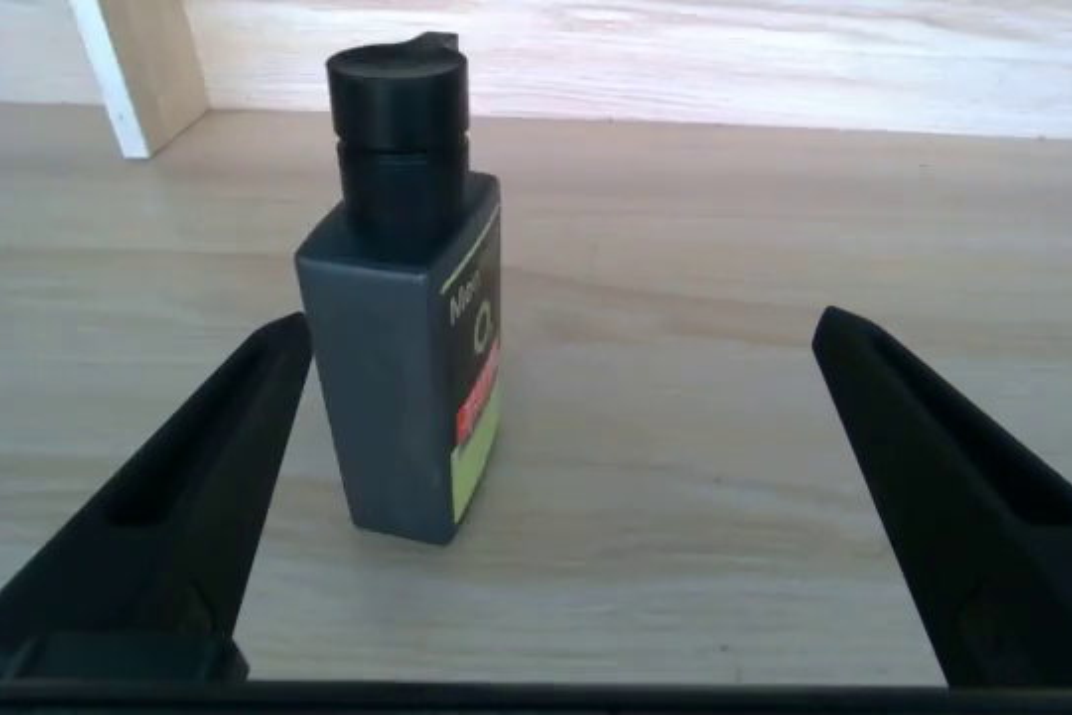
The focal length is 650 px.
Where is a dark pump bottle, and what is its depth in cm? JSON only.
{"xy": [400, 251], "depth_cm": 15.4}
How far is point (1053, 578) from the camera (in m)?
0.068
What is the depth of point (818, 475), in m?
0.236
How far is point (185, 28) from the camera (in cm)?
47.4
